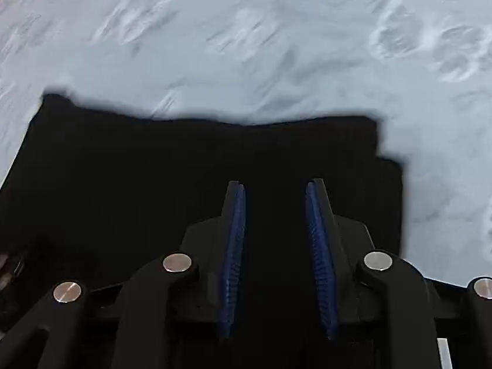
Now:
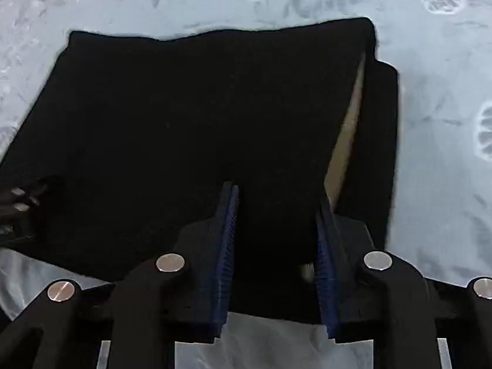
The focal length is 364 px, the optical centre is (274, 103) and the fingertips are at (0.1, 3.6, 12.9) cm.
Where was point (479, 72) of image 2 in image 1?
[490, 155]
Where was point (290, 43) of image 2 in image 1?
[282, 142]
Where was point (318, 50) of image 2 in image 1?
[314, 144]
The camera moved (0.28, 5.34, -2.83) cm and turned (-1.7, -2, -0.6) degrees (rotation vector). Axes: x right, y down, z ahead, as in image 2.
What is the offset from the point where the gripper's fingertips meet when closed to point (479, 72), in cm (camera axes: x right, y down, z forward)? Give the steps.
Same point in image 1: (490, 155)
Lens distortion: too large to triangulate
Depth by eye ≈ 23.8 cm
Right of the camera ≈ 15.2 cm
Down from the camera ≈ -2.3 cm
From the fingertips = (right, down, depth) - fingertips = (15.2, -2.3, 23.8) - (0.1, 3.6, 12.9) = (15.1, -5.9, 10.9) cm
Is that point where the fingertips would close? no
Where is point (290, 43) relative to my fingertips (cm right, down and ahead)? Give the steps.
Same point in image 1: (282, 142)
Lens distortion: small
With the camera's turn undone = (282, 142) rotated by (1.7, 2, 0.6) degrees = (294, 131)
Shift in y = 131 - 43 = 88 px
Pixels from centre = 131 - 103 = 28 px
Depth = (focal length · move down - pixels from centre · move ahead) / shift = (364 · 5.34 - 28 · (-2.83)) / 88 = (1943.76 - (-79.24)) / 88 = 2023 / 88 = 23.0 cm
Right of the camera = (x - centre x) · depth / focal length = (290 - 274) · 23.0 / 364 = 1.0 cm
Down from the camera = (y - centre y) · depth / focal length = (43 - 103) · 23.0 / 364 = -3.8 cm
From the fingertips = (right, down, depth) - fingertips = (1.0, -3.8, 23.0) - (0.1, 3.6, 12.9) = (0.9, -7.4, 10.1) cm
Is that point where the fingertips would close? no
